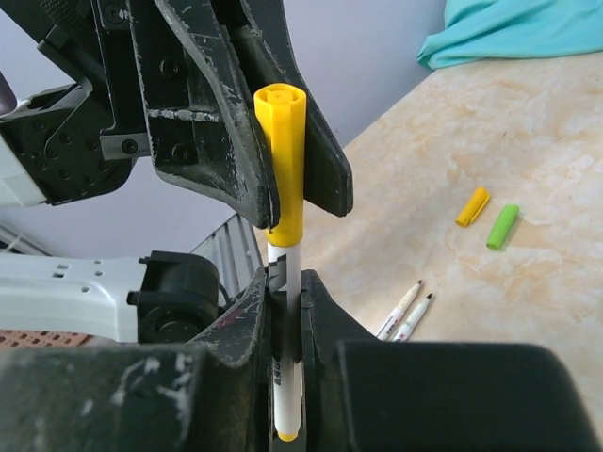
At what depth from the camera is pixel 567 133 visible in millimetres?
337

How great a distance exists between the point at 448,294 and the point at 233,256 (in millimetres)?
354

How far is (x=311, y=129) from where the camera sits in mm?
92

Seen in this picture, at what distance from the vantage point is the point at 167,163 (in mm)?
138

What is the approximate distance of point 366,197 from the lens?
1.526ft

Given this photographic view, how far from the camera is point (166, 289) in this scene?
0.318 meters

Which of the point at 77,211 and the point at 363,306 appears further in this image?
the point at 77,211

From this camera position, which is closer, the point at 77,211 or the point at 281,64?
the point at 281,64

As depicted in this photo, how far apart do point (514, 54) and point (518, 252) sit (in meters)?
0.284

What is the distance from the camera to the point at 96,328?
12.18 inches

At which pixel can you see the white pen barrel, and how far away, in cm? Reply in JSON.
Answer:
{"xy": [284, 268], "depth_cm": 10.9}

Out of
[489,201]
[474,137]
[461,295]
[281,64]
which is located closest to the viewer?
[281,64]

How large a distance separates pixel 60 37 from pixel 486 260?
13.09 inches

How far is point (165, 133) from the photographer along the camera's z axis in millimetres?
134

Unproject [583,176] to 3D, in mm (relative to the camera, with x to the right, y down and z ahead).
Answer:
(233, -43, 301)

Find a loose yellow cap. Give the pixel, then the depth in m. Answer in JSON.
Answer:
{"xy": [473, 205], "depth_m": 0.341}

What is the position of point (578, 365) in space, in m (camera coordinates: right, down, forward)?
(0.172, 0.085, 0.226)

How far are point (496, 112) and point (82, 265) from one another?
1.480 feet

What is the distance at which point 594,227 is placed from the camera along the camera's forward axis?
0.271m

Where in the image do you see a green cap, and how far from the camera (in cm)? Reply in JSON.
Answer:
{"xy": [502, 226], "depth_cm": 30.9}
